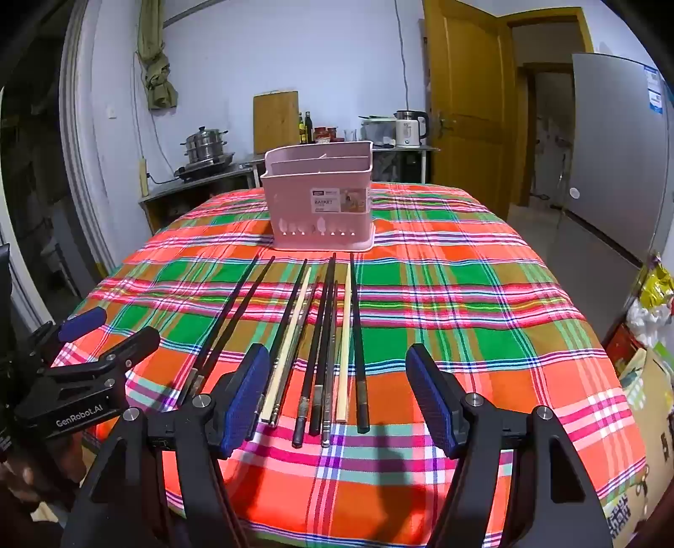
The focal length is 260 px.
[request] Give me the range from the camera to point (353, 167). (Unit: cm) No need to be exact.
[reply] 33
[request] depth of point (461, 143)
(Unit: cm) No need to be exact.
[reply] 144
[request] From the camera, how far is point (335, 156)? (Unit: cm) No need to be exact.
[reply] 36
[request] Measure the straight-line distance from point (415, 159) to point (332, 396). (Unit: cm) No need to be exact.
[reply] 176
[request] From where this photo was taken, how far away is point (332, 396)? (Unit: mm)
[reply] 175
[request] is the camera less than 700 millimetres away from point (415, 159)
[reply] no
